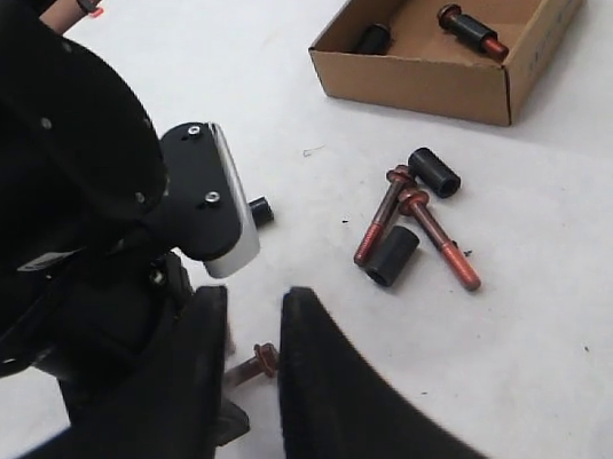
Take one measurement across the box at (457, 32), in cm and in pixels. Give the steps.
Real size ≈ 17.6 cm
Endpoints: (318, 36), (563, 29)
Size in the image = √((563 - 318)² + (36 - 29)²) = 245 px
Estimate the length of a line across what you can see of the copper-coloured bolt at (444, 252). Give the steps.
Real size ≈ 7.3 cm
Endpoints: (406, 190), (467, 289)
Size in the image = √((467 - 406)² + (289 - 190)²) = 116 px
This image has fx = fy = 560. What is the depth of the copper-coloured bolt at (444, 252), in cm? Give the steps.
Depth = focal length × real size / size in the image = 560 × 7.3 / 116 = 35.2 cm
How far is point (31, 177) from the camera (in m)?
0.141
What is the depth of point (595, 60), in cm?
39.3
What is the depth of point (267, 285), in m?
0.374
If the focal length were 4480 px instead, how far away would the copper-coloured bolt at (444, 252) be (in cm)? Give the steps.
Depth = focal length × real size / size in the image = 4480 × 7.3 / 116 = 281.9 cm
